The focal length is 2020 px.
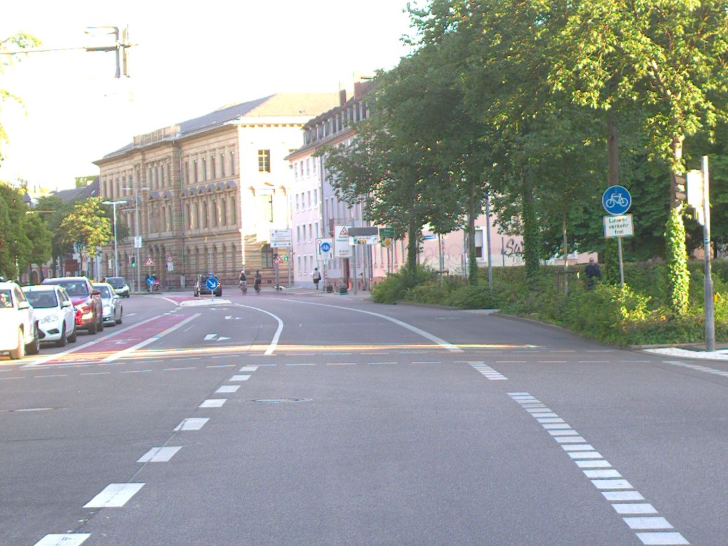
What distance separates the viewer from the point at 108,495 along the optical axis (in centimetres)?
1381

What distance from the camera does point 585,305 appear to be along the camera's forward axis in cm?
4929

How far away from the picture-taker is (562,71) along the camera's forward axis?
38.6 m

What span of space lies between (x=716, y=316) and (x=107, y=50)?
12.0 metres

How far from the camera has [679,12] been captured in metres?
37.3

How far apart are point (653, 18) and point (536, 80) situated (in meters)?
8.77

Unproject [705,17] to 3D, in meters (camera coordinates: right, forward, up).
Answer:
(6.03, 35.54, 4.48)

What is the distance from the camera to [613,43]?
1385 inches

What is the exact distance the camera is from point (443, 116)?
2331 inches

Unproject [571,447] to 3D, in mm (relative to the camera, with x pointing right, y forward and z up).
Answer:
(1725, 16737, -1441)

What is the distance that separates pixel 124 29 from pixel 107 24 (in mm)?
334

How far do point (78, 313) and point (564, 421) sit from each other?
3092cm

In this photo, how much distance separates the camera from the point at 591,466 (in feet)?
50.0

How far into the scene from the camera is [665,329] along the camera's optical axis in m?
36.9

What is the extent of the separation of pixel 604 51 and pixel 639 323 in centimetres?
679

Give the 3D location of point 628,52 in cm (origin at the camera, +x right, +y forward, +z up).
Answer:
(500, 3818, 415)

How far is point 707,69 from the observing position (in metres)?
36.3
